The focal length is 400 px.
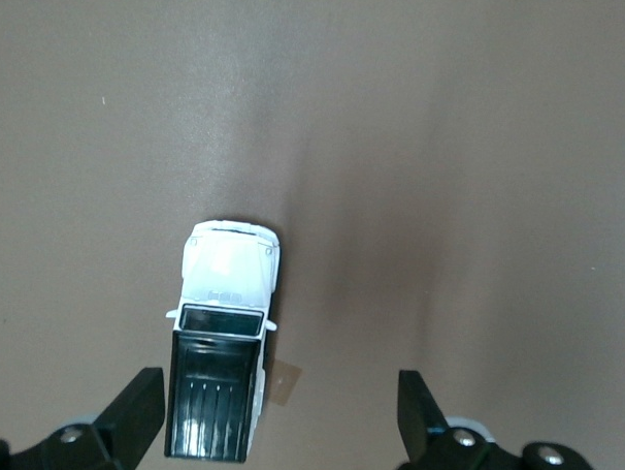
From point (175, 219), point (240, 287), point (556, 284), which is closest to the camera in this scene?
point (240, 287)

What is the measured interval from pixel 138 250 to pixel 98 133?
6.9cm

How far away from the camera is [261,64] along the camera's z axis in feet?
0.72

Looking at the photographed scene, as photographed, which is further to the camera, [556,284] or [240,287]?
[556,284]

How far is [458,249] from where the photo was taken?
246 millimetres

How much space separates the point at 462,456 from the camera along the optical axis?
0.10 metres

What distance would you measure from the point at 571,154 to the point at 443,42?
0.10 meters

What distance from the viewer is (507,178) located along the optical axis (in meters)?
0.24

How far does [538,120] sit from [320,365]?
19.9 cm

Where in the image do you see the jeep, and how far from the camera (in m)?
[224, 338], 0.198 m

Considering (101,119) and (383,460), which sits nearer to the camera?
(101,119)

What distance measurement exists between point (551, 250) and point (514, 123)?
83 mm

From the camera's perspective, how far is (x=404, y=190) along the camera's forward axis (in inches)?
9.35

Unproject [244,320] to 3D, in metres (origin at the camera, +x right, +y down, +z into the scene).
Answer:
(-0.035, 0.044, 0.205)

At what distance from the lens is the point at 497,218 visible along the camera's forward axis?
0.24 meters

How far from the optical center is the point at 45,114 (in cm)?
21.8

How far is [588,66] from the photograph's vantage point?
230 mm

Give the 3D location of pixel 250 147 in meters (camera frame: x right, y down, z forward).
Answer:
(-0.036, -0.050, 0.228)
